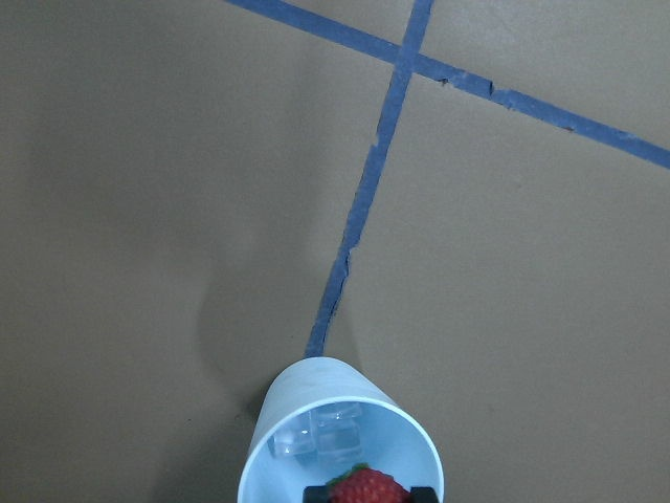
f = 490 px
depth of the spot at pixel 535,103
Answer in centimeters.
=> 26.2
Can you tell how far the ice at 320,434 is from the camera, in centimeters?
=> 25.7
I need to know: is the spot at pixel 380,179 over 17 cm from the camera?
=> yes
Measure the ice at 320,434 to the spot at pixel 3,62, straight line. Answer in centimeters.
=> 23.7
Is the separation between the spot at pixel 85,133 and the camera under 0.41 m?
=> yes
